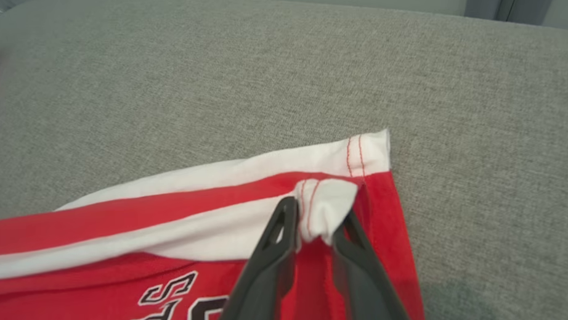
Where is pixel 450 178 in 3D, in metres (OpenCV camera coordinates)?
(0.066, 0.007, 0.115)

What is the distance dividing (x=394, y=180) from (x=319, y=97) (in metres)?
0.058

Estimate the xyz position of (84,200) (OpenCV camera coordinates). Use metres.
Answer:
(-0.106, 0.021, 0.164)

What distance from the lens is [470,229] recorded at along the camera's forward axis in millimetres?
105

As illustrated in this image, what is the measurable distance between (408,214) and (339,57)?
0.297ft

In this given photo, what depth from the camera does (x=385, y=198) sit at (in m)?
0.115

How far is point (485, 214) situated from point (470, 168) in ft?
0.063

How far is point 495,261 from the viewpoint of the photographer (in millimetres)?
98

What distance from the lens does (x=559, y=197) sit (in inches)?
3.97

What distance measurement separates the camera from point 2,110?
238 mm

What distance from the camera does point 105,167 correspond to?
0.174 meters

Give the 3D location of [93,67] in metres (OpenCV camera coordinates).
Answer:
(-0.135, -0.066, 0.225)

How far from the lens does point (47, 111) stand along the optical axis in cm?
21.6

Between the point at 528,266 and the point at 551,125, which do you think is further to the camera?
the point at 551,125

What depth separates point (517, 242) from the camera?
0.322 feet

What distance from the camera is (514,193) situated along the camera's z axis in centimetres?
10.6

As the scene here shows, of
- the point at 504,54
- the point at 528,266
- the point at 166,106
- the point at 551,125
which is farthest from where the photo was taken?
the point at 166,106

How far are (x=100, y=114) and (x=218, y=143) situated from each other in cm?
9.3

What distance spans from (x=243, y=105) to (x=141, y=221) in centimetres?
7.5

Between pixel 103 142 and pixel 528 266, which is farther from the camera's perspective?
pixel 103 142

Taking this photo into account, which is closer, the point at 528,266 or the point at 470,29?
the point at 528,266

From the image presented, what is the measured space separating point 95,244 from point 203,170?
0.184 feet

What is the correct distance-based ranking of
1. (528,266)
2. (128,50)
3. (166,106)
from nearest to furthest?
(528,266), (166,106), (128,50)
